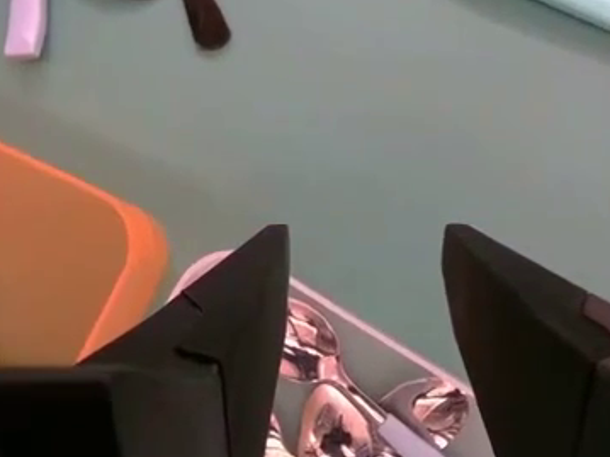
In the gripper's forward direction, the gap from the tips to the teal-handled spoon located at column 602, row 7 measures 16 centimeters.
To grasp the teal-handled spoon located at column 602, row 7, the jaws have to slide right.
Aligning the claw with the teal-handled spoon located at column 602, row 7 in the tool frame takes 11 centimeters right and 4 centimeters up.
